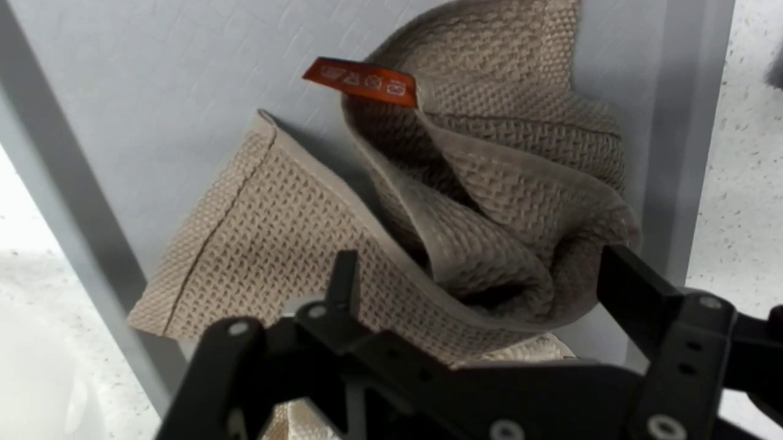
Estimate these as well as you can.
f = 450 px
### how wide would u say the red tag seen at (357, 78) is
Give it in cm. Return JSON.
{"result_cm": 1.1}

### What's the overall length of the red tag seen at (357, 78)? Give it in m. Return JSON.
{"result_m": 0.041}

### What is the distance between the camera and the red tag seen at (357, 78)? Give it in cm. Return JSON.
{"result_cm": 16.1}

